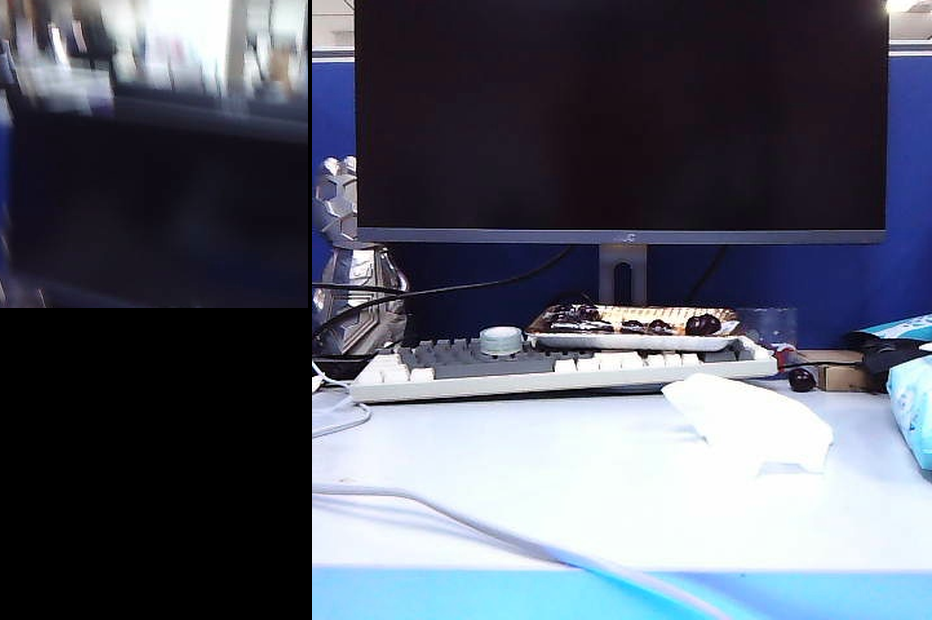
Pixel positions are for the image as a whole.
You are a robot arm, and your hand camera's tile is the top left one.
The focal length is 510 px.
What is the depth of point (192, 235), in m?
0.802
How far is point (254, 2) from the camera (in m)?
5.698
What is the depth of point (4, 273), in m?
1.019
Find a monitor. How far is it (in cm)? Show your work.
Location: (192, 224)
Edges: (170, 306), (199, 109)
Span in the image = √((199 − 170)² + (306 − 109)²) = 199 px
Physical span ≈ 33.0 cm
Depth = focal length × physical span / span in the image = 510 × 33.0 / 199 = 84.6 cm
